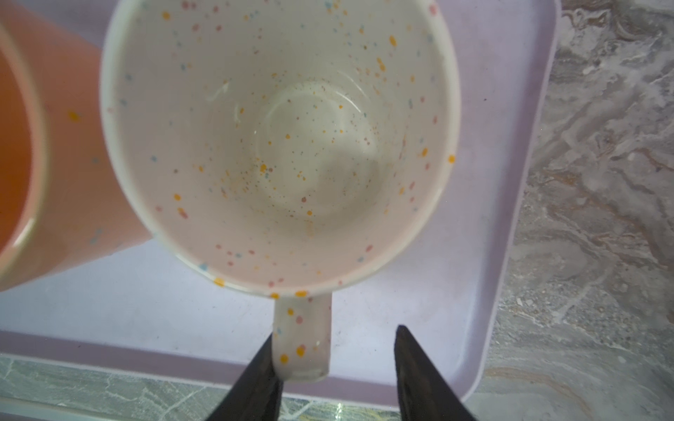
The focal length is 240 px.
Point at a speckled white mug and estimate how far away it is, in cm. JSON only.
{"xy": [279, 111], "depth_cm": 13.9}
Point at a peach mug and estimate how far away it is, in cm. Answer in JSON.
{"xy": [68, 220], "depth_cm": 6.8}
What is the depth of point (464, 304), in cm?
16.4
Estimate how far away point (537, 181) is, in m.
0.160
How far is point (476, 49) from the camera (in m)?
0.147
